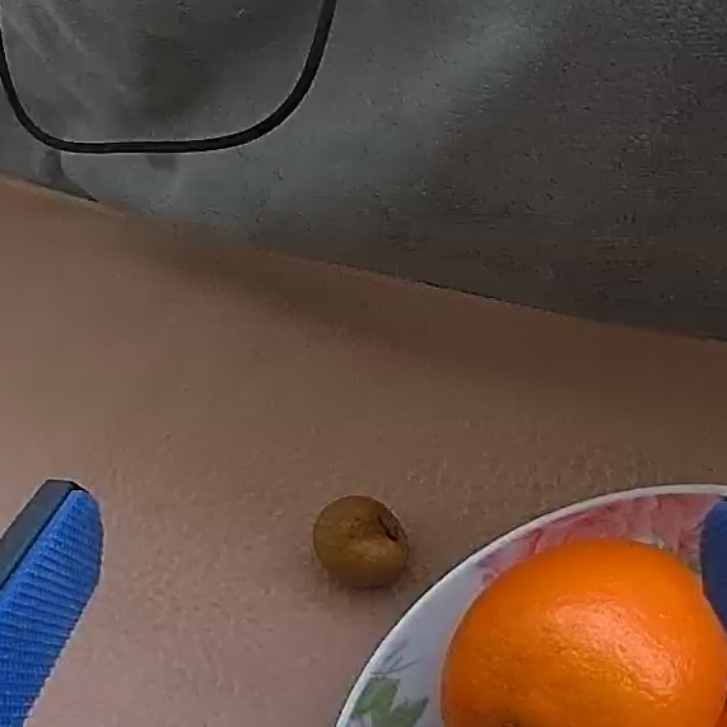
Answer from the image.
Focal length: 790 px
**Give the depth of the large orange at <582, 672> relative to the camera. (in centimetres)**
13.2 cm.

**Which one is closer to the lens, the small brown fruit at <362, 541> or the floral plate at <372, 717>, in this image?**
The floral plate.

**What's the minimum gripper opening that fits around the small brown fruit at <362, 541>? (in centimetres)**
3.0 cm.

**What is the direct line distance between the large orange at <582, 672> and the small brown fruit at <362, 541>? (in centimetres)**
10.0 cm.

